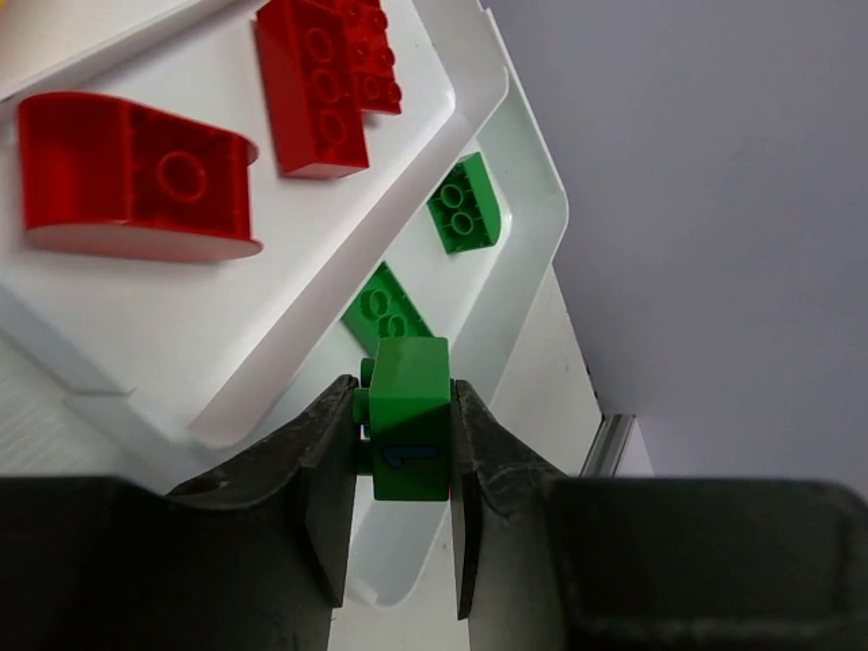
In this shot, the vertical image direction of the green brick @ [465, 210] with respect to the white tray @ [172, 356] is up.
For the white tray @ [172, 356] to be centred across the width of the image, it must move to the right.
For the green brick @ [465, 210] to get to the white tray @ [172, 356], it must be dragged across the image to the left.
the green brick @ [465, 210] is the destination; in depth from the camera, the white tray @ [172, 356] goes farther
